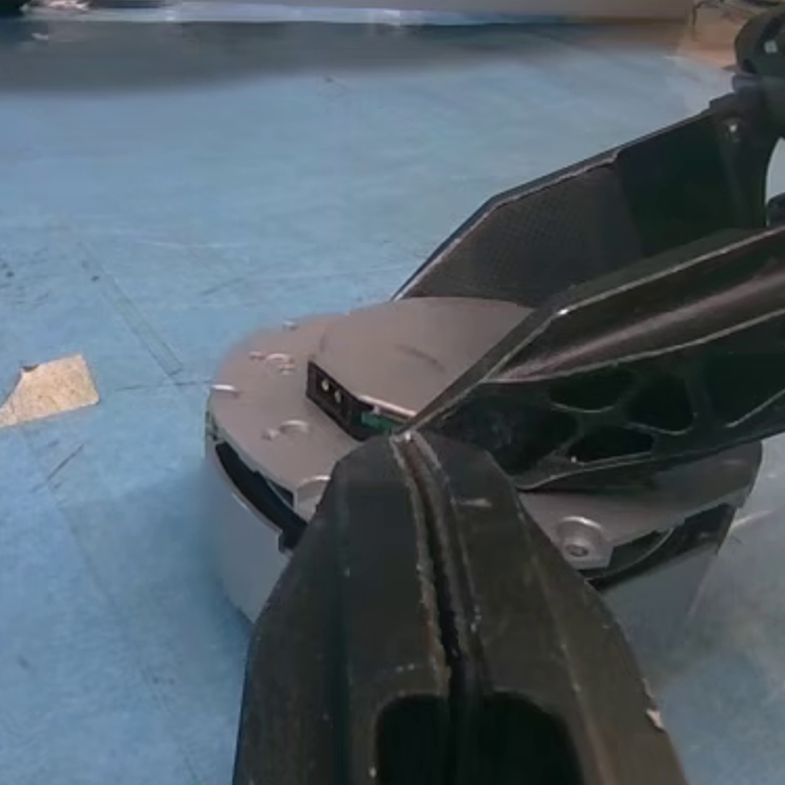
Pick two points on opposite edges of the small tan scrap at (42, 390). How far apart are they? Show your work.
True size ≈ 2.3 cm
Endpoints: (3, 401), (94, 377)
Size in the image = √((94 - 3)² + (401 - 377)²) = 94 px
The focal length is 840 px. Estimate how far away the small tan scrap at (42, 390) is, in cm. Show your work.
Distance from the camera = focal length · true size / size in the image = 840 · 2.3 / 94 = 20.6 cm
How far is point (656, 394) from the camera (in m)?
0.101
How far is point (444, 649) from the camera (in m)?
0.065
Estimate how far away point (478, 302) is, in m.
0.158
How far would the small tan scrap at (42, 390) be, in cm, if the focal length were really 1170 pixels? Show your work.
Distance from the camera = focal length · true size / size in the image = 1170 · 2.3 / 94 = 28.6 cm
